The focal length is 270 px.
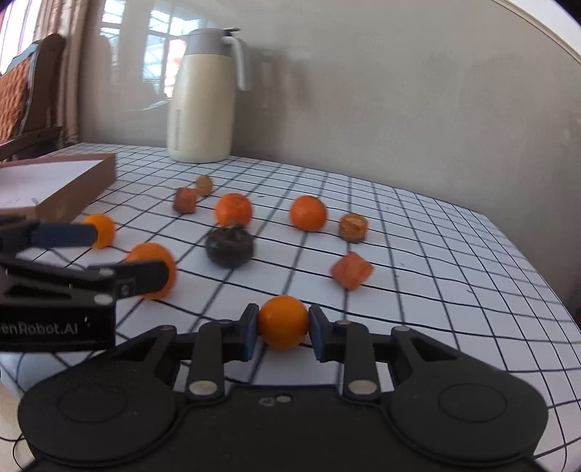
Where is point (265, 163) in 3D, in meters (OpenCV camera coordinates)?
(-0.041, -0.178, 0.556)

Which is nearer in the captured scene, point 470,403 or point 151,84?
point 470,403

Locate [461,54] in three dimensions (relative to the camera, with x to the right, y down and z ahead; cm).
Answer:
(38.7, -42.4, 38.4)

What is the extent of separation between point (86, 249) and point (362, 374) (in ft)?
0.87

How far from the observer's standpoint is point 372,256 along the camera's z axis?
28.0 cm

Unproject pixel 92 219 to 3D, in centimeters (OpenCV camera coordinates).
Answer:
(-18.0, -2.6, 20.7)

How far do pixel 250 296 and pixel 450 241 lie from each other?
1.016 feet

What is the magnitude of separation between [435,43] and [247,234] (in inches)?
22.85

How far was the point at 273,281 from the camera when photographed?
222 millimetres

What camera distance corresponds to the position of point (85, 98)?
2.025 feet

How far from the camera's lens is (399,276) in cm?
25.3

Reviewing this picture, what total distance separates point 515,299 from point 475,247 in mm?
129

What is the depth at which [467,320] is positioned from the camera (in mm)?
201

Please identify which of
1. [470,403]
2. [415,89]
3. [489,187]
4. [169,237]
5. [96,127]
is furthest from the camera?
[96,127]

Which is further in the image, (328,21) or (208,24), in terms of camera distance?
(208,24)

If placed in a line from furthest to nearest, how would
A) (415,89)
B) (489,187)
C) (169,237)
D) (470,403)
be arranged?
(489,187)
(415,89)
(169,237)
(470,403)

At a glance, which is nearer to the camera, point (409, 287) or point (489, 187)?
point (409, 287)

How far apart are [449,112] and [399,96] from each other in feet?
0.39

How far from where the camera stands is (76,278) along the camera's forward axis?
0.09 m

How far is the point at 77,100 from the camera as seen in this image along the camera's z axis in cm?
61.8

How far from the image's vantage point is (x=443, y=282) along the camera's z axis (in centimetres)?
25.2

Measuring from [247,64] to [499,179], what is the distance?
24.10 inches

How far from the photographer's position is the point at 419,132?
0.50m
